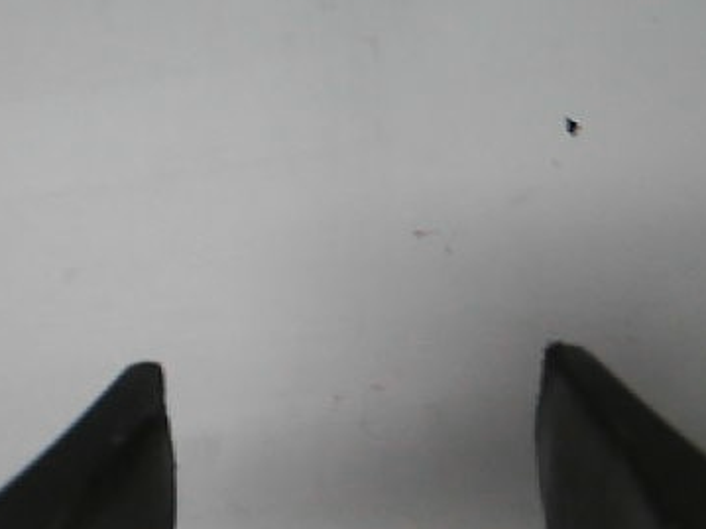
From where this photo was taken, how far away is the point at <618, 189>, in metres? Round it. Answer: 0.30 m.
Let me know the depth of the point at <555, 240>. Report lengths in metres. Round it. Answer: 0.30 m.
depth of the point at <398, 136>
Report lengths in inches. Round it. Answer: 12 in.
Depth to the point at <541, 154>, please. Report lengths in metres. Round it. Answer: 0.30 m.
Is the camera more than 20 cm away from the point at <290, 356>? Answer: Yep.
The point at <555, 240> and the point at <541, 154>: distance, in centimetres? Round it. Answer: 3 cm.
